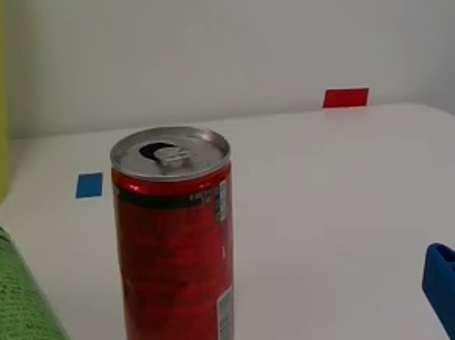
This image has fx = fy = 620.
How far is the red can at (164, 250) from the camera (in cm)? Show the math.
Physical span ≈ 4.9 cm
Opposite edges: (119, 252), (230, 248)
Span in the image = √((230 - 119)² + (252 - 248)²) = 111 px
Depth = focal length × physical span / span in the image = 620 × 4.9 / 111 = 27.4 cm
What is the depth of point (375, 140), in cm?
52.2
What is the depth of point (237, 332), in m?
0.309
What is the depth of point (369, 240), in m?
0.383
